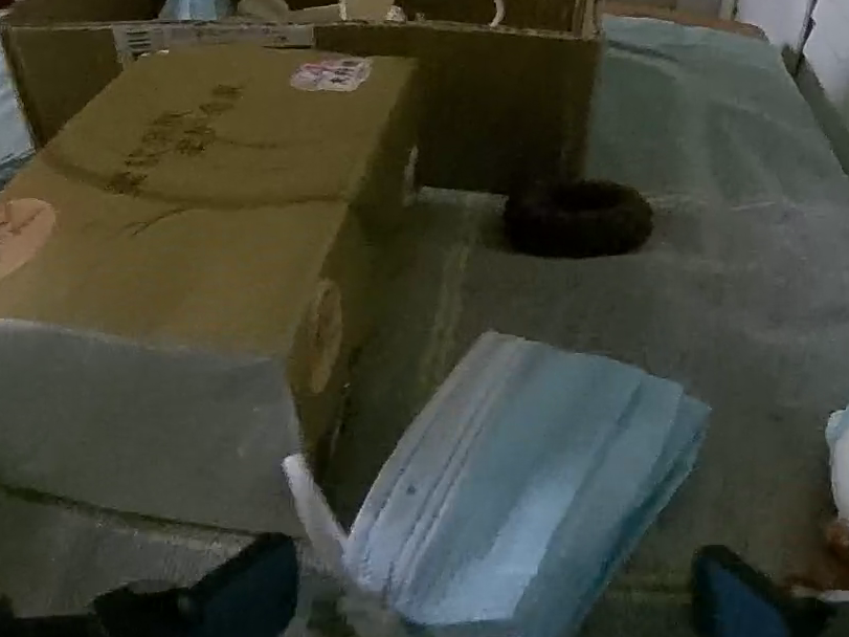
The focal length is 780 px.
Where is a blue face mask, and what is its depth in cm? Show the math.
Position in the image: (532, 473)
Endpoints: (410, 426), (617, 567)
Size in the image = sqrt((617 - 410)^2 + (567 - 426)^2) = 250 px
Actual size: about 4.9 cm
Distance from the camera = focal length * actual size / size in the image = 780 * 4.9 / 250 = 15.3 cm
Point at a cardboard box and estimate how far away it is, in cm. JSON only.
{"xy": [509, 94], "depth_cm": 23.8}
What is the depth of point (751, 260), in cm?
23.9
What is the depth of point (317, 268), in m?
0.15
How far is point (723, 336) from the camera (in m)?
0.21
